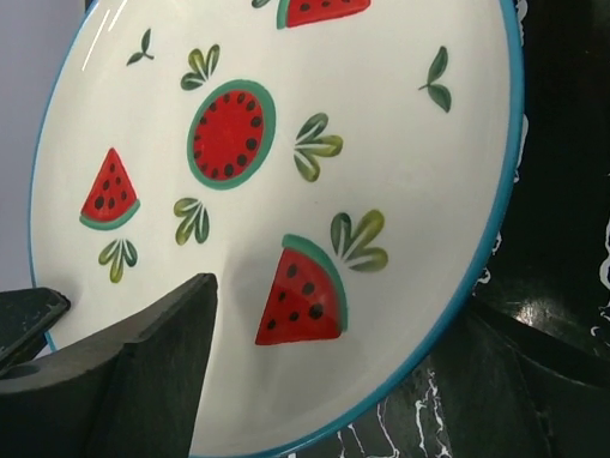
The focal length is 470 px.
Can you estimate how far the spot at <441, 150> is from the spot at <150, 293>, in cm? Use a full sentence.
The distance of the spot at <150, 293> from the spot at <441, 150> is about 12.1 cm.
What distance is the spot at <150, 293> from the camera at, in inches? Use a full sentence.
The spot at <150, 293> is at a depth of 7.1 in.
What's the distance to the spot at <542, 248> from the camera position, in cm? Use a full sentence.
Looking through the camera, the spot at <542, 248> is about 17.7 cm away.
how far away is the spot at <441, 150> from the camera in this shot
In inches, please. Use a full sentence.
The camera is separated from the spot at <441, 150> by 4.5 in.
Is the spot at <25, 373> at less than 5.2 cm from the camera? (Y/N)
N
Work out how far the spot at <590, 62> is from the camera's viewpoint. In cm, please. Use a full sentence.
The camera sees the spot at <590, 62> at a depth of 16.4 cm.
